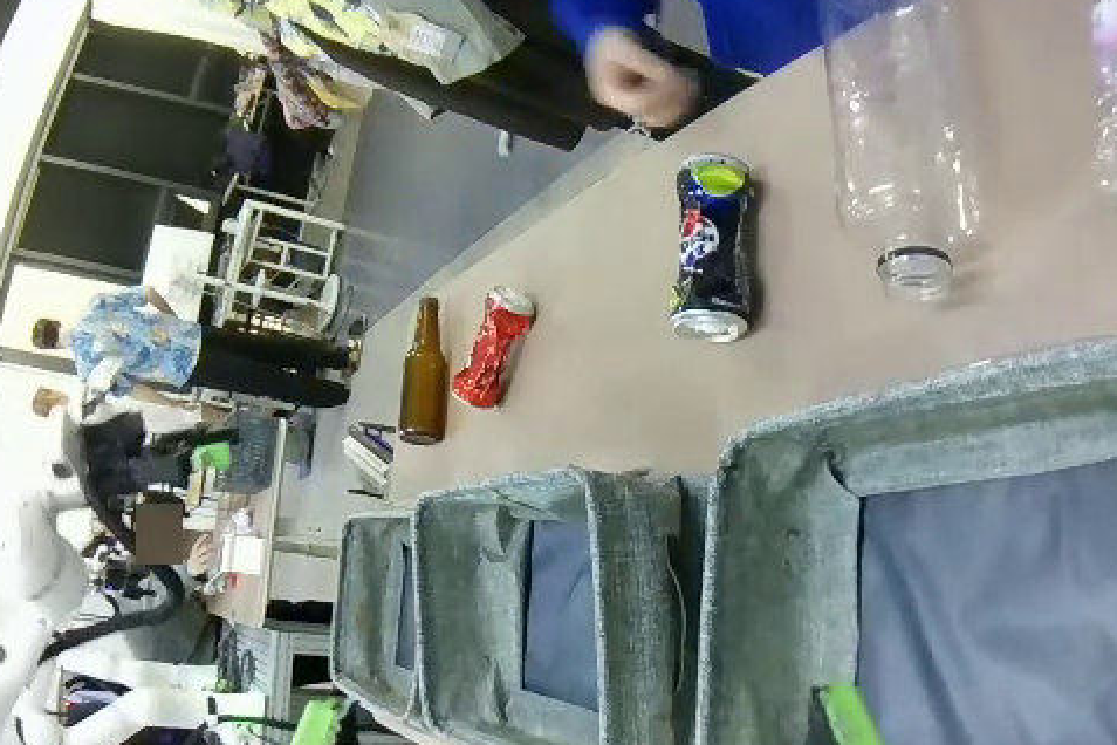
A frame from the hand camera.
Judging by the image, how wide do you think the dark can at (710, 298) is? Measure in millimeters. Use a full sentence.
The physical width of the dark can at (710, 298) comes out to 45 millimeters.
